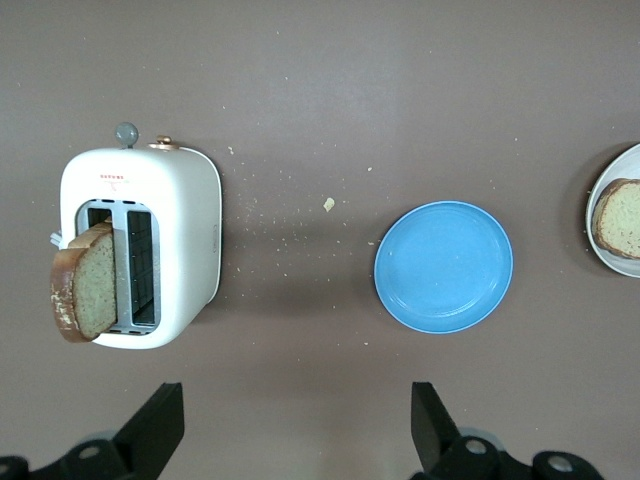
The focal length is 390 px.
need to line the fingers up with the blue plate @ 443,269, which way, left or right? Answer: right
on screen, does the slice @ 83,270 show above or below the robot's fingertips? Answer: above
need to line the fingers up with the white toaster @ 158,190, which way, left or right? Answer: left
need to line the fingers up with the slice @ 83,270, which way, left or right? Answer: left
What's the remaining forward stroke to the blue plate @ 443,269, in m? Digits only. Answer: 0.406
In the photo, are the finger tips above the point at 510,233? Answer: no
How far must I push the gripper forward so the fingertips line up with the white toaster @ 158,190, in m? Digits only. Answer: 0.238
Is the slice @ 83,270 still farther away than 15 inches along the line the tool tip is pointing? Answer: no
